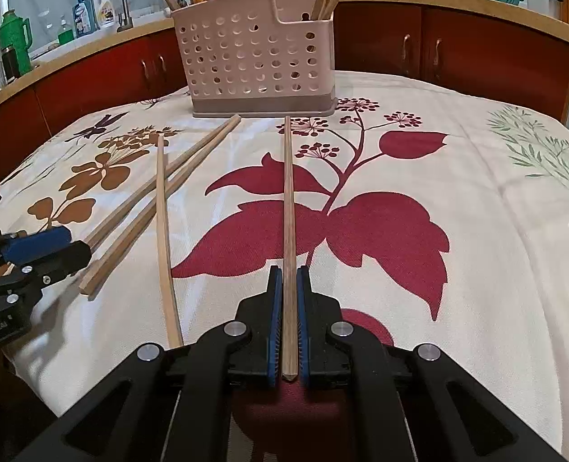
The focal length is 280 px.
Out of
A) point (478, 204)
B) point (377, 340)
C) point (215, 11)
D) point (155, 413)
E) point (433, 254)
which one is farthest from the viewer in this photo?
point (215, 11)

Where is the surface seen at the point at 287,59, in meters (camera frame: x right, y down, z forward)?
(0.002, -0.175, 0.247)

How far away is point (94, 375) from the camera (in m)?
0.100

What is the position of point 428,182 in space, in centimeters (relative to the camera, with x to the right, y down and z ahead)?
(10.4, -3.4, 18.0)

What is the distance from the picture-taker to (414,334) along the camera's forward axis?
4.20 inches

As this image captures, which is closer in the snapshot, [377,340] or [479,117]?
[377,340]

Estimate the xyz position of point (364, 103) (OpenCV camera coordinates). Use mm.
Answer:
(99, -155, 305)

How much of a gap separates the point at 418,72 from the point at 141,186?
2.138ft

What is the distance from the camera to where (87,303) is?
0.434ft

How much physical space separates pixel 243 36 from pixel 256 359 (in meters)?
0.291

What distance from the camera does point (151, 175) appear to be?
9.07 inches

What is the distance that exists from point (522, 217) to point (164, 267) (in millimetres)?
236

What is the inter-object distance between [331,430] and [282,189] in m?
0.151

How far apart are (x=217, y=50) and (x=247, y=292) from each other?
0.265 metres

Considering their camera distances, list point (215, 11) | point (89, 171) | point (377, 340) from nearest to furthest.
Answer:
point (377, 340)
point (215, 11)
point (89, 171)

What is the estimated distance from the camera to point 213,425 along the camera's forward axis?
0.048 metres

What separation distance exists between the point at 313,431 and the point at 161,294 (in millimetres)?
101

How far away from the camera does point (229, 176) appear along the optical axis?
0.688ft

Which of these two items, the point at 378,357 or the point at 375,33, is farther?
the point at 375,33

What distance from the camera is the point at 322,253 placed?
0.484 feet

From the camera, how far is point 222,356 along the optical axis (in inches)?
2.73

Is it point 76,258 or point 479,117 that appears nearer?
point 76,258

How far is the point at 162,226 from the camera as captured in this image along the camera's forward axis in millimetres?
170
